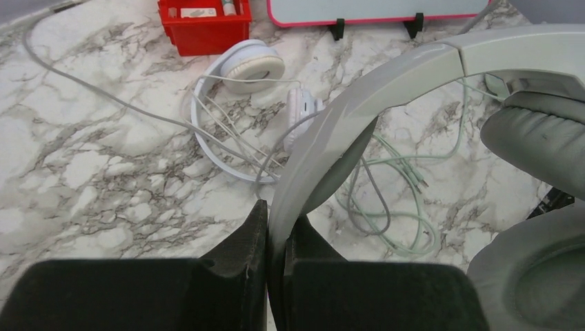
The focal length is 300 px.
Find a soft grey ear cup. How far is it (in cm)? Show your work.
Location: (532, 134)
Edge pixels: (528, 172), (565, 98)
Size in the image = sqrt((565 - 528)^2 + (172 - 98)^2) = 83 px
Actual size ≈ 2.5 cm
Distance = focal length * actual size / size in the image = 300 * 2.5 / 83 = 9.0 cm
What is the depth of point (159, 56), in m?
0.46
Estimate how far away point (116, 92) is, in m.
0.43
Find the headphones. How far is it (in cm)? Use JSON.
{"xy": [250, 62], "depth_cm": 39.5}
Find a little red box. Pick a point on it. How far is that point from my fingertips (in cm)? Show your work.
Where the fingertips would meet: pixel (280, 206), depth ≈ 14.9 cm
Little red box: pixel (203, 34), depth ≈ 42.9 cm
Ahead = object depth - fingertip depth = 42.9 - 14.9 = 28.0 cm
Right of the fingertips ≈ -12.5 cm
Down from the fingertips ≈ -21.4 cm
Total distance = sqrt(ahead^2 + right^2 + down^2) = sqrt(28.0^2 + (-12.5)^2 + (-21.4)^2) = 37.4 cm
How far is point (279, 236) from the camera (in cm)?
9.7
